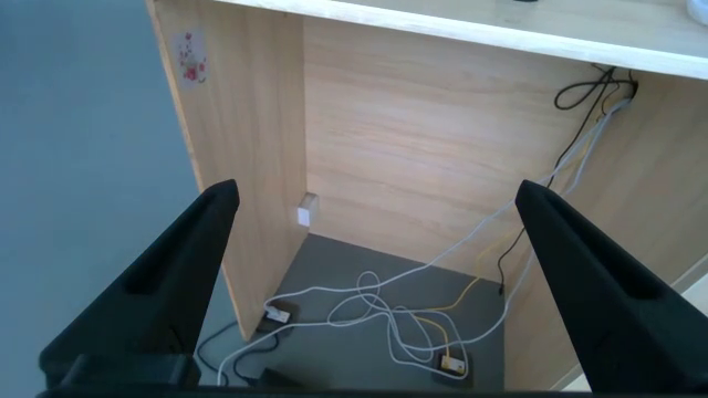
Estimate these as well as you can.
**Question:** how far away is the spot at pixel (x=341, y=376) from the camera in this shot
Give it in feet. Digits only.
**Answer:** 3.5

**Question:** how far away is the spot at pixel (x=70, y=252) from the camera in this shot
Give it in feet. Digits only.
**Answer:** 4.2

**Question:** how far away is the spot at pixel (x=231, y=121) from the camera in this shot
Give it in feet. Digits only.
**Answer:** 2.3

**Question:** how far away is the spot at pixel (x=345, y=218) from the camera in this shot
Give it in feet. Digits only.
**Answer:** 4.3

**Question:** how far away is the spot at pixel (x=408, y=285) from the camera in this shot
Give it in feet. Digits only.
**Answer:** 4.2

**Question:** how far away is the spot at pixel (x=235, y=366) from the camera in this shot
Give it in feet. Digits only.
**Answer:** 3.6

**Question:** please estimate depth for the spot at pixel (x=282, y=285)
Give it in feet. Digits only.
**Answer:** 4.1

